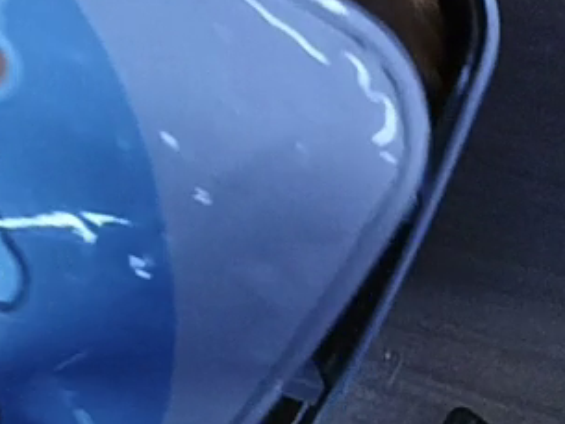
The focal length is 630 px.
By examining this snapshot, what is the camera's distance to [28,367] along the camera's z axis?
0.095 metres

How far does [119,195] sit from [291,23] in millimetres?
34

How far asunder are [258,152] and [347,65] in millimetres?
17

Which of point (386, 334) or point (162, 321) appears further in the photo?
point (386, 334)

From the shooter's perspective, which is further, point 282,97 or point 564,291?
point 564,291

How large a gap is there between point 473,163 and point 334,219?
0.090m

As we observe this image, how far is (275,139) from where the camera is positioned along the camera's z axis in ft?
0.278

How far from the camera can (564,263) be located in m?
0.173

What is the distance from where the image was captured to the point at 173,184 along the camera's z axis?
8.7cm

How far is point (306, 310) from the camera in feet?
0.298

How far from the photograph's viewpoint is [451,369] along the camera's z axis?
179 mm

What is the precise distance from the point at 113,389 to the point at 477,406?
0.127 m

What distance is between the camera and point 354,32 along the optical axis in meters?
0.081

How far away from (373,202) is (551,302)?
0.381 ft

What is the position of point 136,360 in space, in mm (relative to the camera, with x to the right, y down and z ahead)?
(-22, 23, 94)

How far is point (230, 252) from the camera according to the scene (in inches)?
3.51

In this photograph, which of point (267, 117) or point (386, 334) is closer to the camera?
point (267, 117)

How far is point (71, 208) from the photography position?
0.088 metres

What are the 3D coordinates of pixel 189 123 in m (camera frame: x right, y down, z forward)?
(-0.013, -0.012, 0.085)

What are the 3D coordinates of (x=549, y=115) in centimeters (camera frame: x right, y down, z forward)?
(7.4, -2.4, 16.2)

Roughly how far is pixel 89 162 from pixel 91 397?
39 mm
